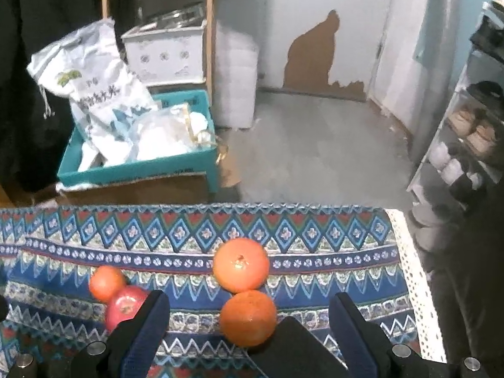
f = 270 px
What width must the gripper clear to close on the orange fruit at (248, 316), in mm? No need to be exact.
62 millimeters
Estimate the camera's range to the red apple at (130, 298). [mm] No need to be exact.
257 millimeters
